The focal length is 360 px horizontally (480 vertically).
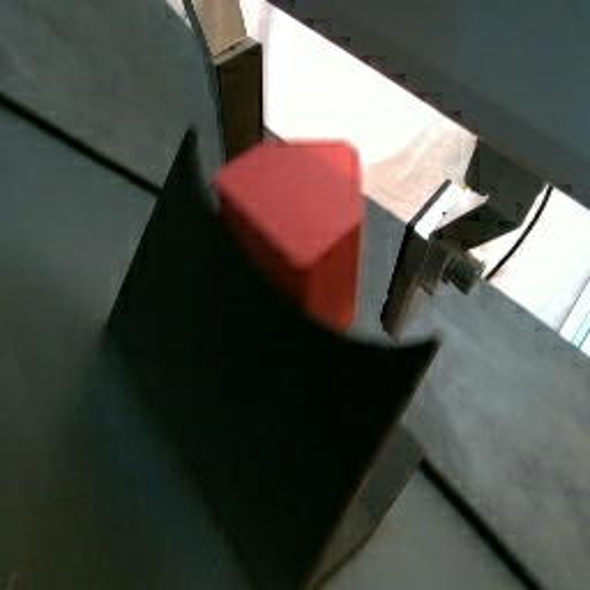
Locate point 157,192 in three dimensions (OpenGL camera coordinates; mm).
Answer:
(-158, 96, -437)

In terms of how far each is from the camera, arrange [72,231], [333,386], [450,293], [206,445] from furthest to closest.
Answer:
[450,293] > [72,231] > [206,445] > [333,386]

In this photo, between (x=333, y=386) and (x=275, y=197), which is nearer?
(x=333, y=386)

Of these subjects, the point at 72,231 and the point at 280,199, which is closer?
the point at 280,199

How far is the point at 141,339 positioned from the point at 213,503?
0.06 m

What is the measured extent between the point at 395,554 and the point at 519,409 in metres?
0.22

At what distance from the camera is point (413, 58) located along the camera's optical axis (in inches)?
2.91

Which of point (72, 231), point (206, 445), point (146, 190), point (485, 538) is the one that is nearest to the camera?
point (206, 445)

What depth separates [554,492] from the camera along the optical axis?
0.28 m

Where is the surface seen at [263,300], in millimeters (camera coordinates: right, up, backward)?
(-8, -1, -119)

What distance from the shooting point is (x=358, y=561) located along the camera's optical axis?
5.73 inches

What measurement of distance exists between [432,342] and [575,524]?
0.28 m

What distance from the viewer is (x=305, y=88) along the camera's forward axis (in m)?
0.65

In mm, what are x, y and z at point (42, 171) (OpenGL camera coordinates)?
(-174, 67, -253)

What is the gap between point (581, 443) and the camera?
0.987 ft

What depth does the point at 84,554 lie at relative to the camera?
0.08 m

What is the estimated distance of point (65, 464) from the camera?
9.7 cm

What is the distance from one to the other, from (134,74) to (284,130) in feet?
0.99

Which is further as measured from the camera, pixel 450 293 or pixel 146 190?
pixel 146 190

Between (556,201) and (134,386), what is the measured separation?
54.4 centimetres

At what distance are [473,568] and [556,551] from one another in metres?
0.09

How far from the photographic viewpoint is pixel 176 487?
4.57 inches

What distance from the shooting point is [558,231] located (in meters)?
0.47
